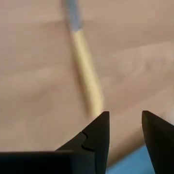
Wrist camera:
the yellow handle near <85, 72> lateral offset from the fingertips (centimetres; use signs: + is right) = -4.3
the yellow handle near <85, 72> up/down offset (gripper frame) (centimetres; positive means up) = 0.5
the yellow handle near <85, 72> ahead of fingertips along the tool axis (centimetres) = 10.2
